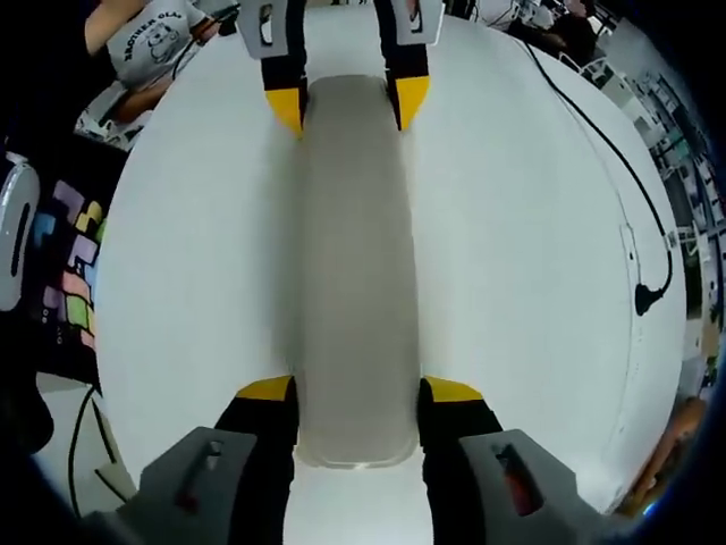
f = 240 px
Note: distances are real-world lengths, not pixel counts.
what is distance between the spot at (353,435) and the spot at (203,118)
26.9 centimeters
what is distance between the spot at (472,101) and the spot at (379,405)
24.3 centimeters
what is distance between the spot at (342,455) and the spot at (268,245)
11.7 centimeters
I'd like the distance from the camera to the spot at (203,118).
15.5 centimeters
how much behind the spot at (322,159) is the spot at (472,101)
4.8 centimeters
